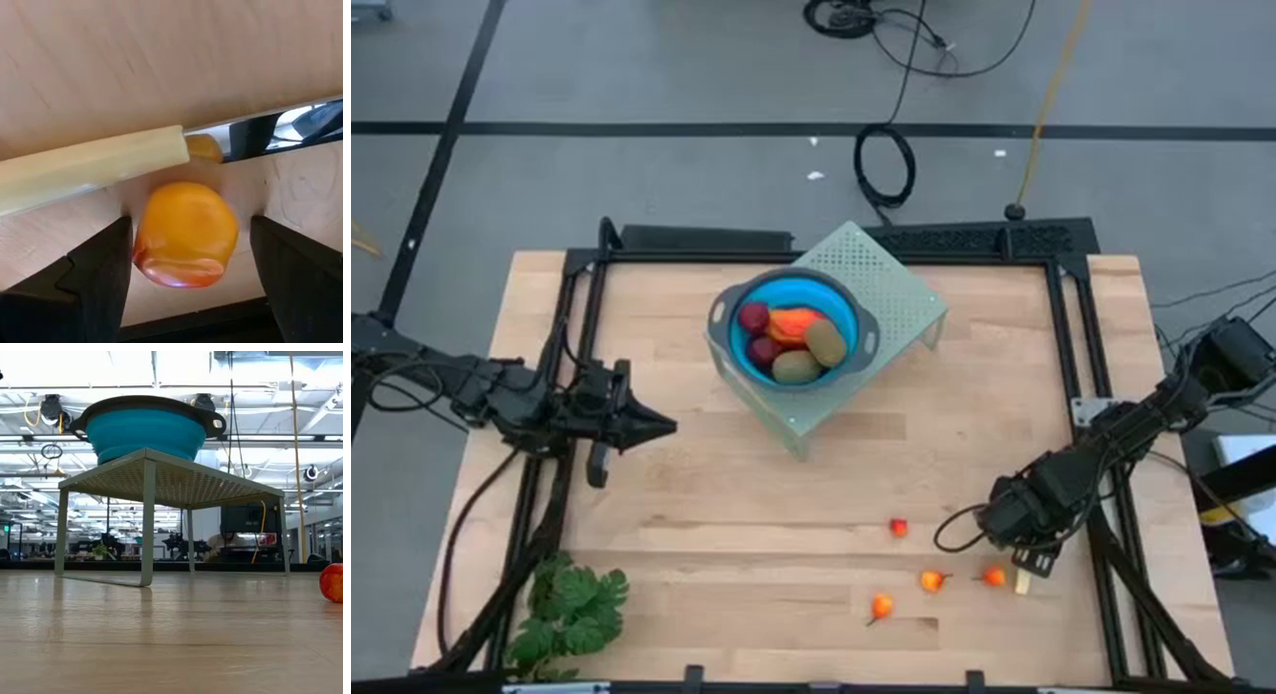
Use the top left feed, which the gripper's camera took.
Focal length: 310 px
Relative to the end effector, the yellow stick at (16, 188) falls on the left.
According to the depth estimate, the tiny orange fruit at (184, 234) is 87mm from the camera.
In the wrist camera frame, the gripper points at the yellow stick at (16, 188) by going up.
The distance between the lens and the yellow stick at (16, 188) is 79mm.
